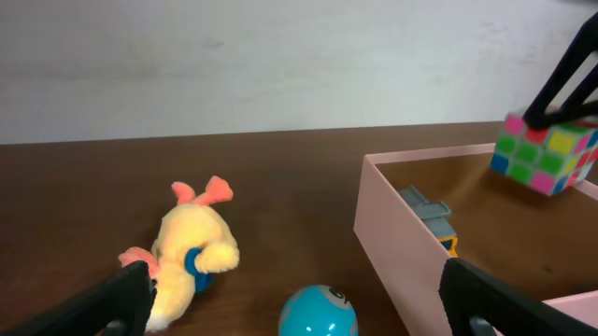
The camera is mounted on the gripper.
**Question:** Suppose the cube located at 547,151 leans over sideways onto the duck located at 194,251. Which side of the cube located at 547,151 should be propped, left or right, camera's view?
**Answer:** Left

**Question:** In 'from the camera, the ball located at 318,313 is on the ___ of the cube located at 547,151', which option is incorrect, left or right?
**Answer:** Right

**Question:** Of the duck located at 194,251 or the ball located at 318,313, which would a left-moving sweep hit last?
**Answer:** The duck

